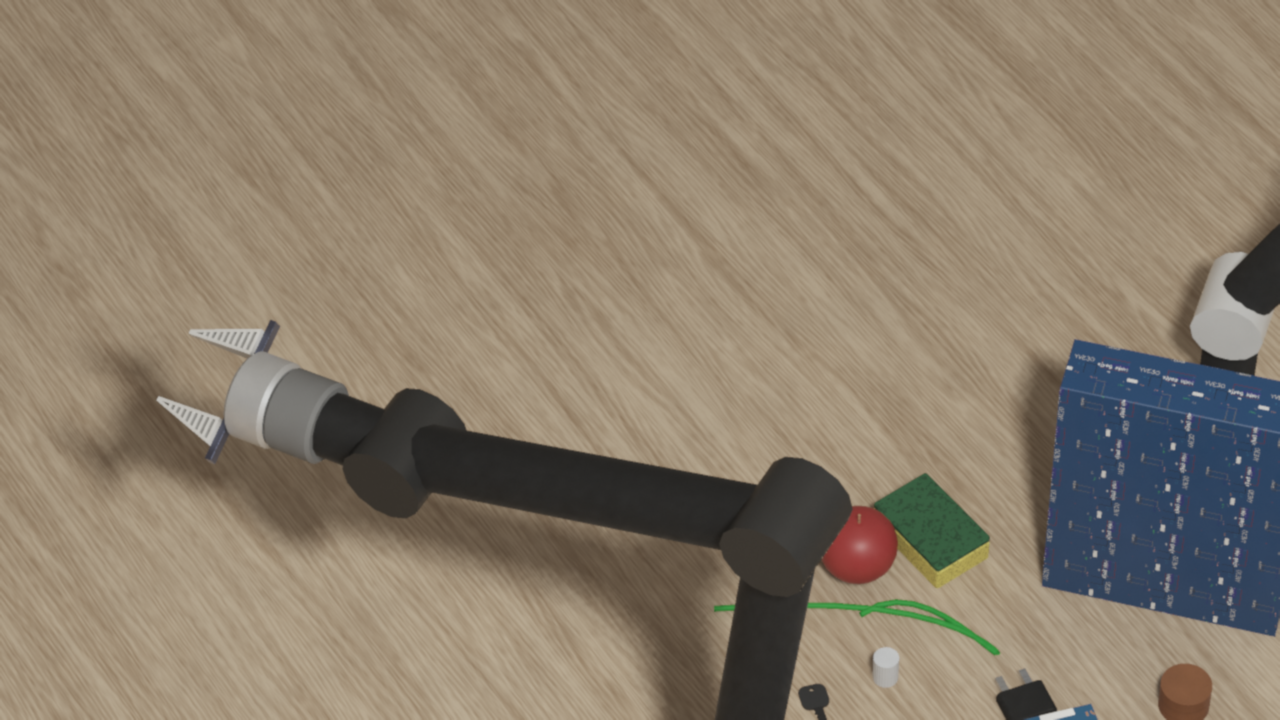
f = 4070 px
Based on this photo, what's the distance between the cylinder seen at (1185, 693) and the key seen at (814, 699), in m? Return JSON.
=> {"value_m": 0.32}
Based on this photo, what's the distance between the plug seen at (1024, 698) and the cap seen at (885, 667), in m? Return JSON.
=> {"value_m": 0.12}
Based on this photo, what's the distance between the point at (273, 444) and the point at (1204, 691), in m? Return JSON.
=> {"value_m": 0.83}
Based on this photo, what's the distance between the point at (470, 689) and the point at (432, 279), in m? Return JSON.
=> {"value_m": 0.48}
Based on this photo, what's the distance between the point at (525, 107) and the point at (221, 410), in m? Return JSON.
=> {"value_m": 0.47}
Depth estimate for the cap seen at (885, 667), please. In m, please. Return JSON.
=> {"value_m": 3.48}
